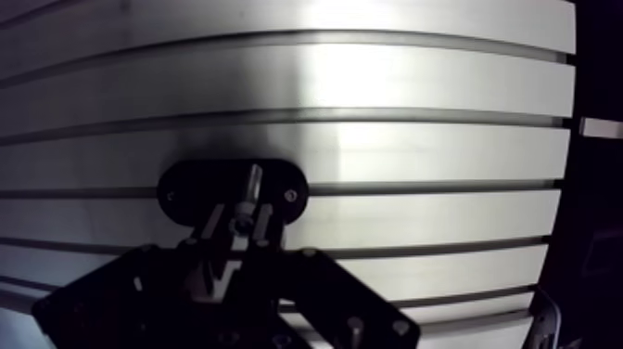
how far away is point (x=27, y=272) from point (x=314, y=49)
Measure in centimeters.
34.4 centimeters

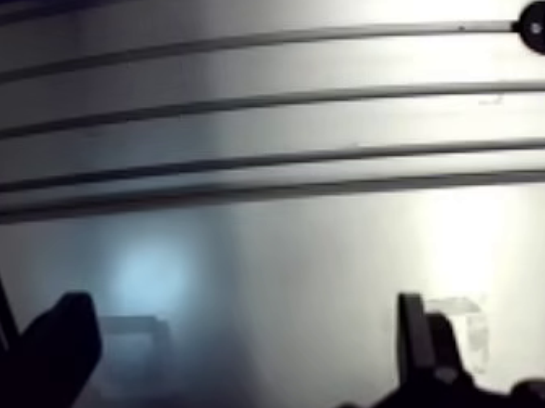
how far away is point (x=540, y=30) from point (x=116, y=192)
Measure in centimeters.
37.9 centimeters

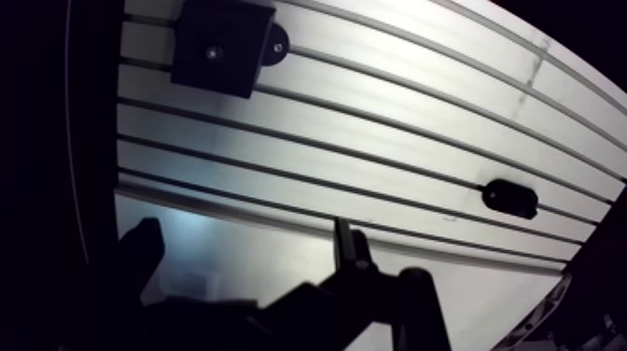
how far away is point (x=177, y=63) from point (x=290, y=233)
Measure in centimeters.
27.0 centimeters

